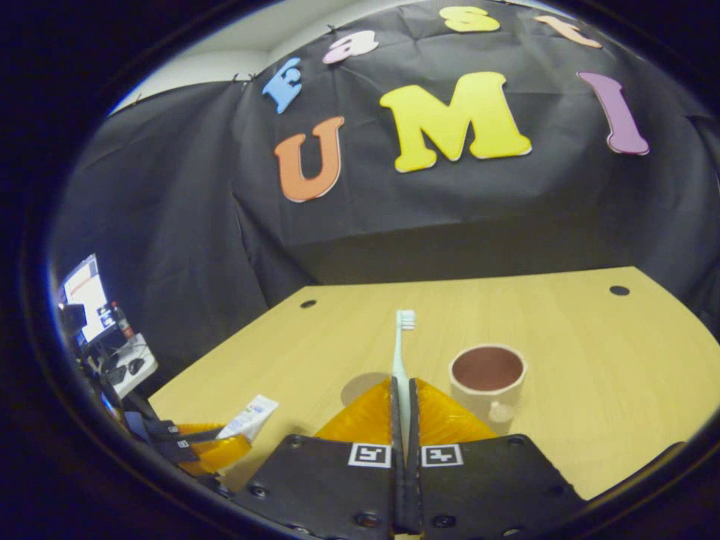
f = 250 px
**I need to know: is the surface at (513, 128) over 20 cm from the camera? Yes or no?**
yes

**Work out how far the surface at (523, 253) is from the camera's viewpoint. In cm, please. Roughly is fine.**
49

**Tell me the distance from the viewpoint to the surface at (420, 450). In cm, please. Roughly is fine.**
6

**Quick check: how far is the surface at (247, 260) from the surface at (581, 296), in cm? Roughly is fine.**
120

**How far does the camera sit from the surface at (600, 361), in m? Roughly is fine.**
0.18

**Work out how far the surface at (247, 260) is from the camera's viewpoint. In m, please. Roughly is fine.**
1.02

